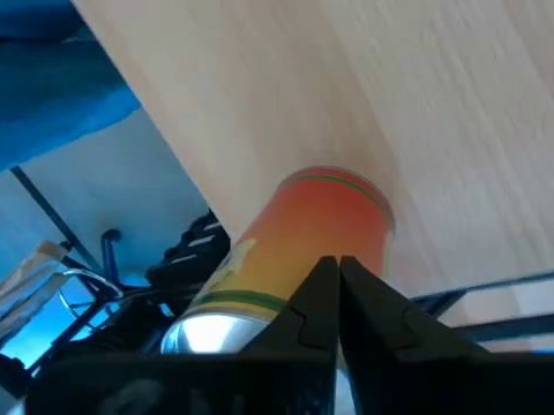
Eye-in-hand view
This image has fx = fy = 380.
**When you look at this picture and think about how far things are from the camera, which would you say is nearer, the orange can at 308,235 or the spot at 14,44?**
That would be the orange can at 308,235.

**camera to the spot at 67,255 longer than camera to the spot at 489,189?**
yes

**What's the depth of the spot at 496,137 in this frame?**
Estimated at 14.6 centimetres.

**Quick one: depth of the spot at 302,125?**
17.5 centimetres.

